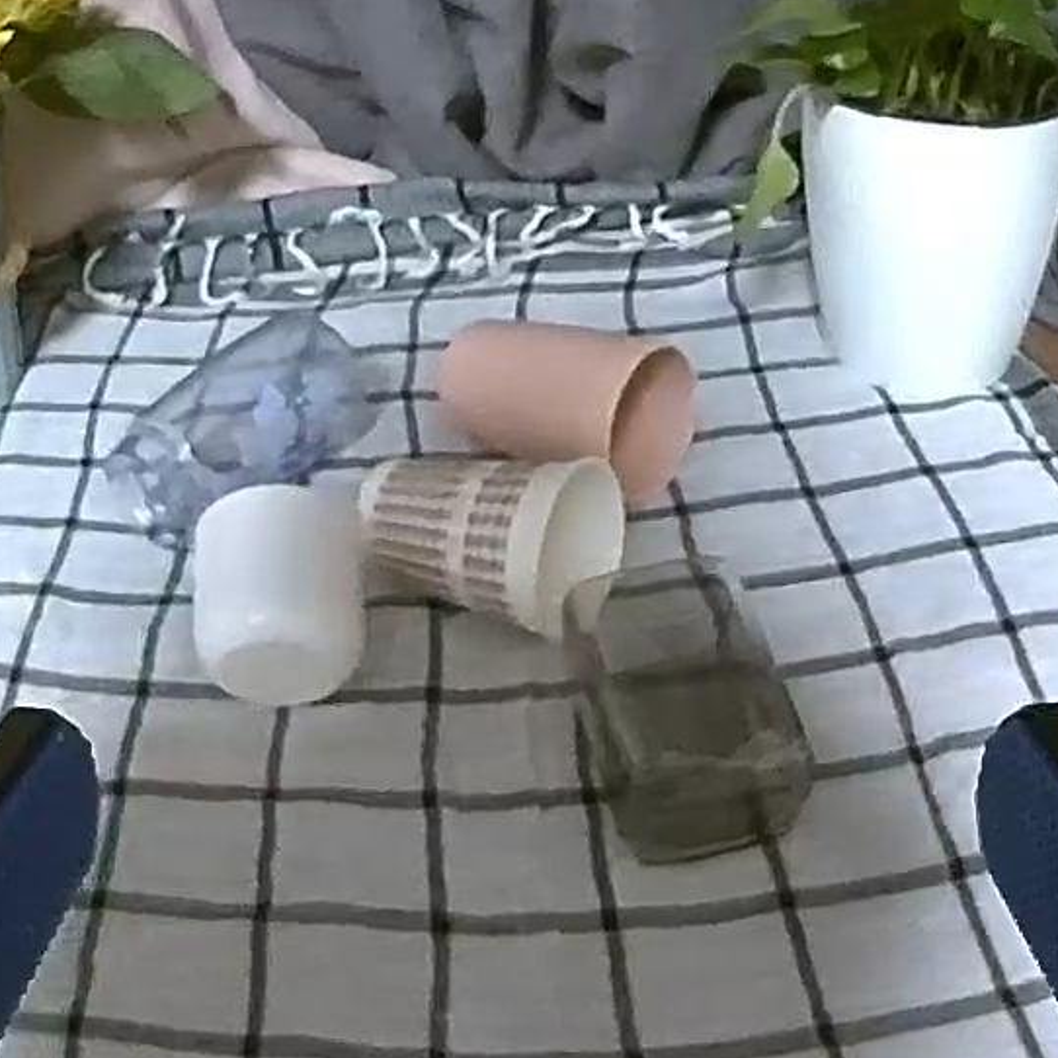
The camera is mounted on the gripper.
Jaw opening for the white cup?
A: 6.6 centimetres
B: 3.0 centimetres
A

